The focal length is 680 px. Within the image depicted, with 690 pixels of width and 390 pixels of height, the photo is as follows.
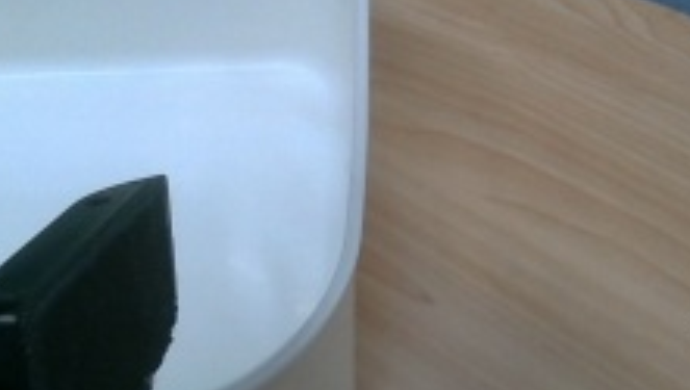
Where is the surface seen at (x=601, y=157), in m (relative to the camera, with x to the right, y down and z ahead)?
(0.095, -0.014, 0.247)

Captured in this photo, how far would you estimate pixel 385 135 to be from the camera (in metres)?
0.26

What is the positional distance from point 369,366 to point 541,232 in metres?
0.07

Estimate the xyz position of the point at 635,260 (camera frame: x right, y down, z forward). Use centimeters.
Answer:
(9.5, 2.1, 21.8)

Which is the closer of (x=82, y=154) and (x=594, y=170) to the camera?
(x=594, y=170)

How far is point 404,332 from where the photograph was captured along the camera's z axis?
8.18 inches

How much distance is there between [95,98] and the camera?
0.28 metres

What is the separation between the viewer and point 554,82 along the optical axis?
27.4cm

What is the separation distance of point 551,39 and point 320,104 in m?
0.11

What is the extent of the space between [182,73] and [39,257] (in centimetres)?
22.8

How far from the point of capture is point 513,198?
238 mm

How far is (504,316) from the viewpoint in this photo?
209 mm

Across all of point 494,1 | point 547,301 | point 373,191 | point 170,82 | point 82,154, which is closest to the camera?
point 547,301

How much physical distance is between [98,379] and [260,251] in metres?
0.16

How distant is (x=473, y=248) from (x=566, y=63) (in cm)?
10.4

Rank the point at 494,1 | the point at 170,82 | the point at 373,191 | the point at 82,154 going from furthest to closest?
1. the point at 494,1
2. the point at 170,82
3. the point at 82,154
4. the point at 373,191

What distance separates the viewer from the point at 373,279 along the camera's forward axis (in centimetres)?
22.1

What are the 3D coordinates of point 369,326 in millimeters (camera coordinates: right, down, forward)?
(8, 40, 210)

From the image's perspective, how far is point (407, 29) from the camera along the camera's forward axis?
0.30 metres

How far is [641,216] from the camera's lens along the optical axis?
0.752 feet

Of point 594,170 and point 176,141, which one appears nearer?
point 594,170

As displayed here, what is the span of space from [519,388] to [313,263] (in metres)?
0.08

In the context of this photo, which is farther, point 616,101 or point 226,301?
point 616,101
